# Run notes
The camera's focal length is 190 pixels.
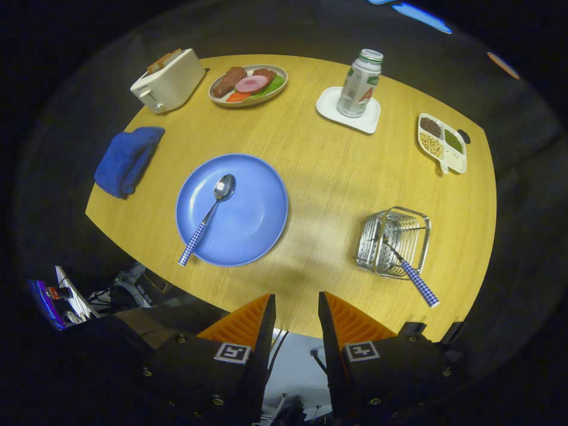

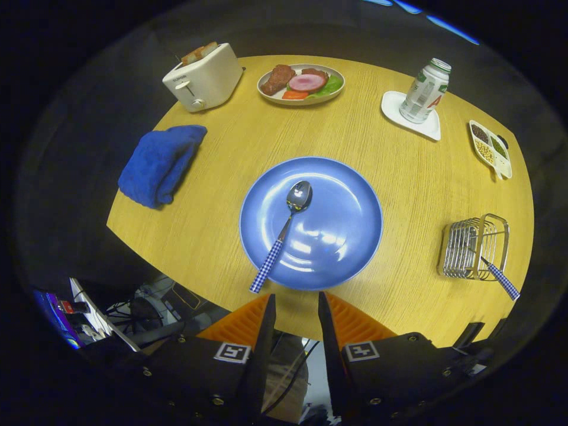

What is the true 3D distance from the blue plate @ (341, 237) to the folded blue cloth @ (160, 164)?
13.5 in

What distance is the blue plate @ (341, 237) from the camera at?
10.5 in

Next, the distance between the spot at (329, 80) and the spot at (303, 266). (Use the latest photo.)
17.8 in

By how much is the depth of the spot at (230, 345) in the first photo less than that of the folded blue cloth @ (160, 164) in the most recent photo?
9.0 in

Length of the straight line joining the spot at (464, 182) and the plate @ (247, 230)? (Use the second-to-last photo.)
20.6 in

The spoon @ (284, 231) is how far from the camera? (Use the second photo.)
10.7 in

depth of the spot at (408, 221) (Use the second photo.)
10.2 in

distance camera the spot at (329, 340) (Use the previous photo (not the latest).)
3.1 in

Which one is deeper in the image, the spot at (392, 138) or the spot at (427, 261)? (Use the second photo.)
The spot at (392, 138)

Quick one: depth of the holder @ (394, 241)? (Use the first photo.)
12.2 in

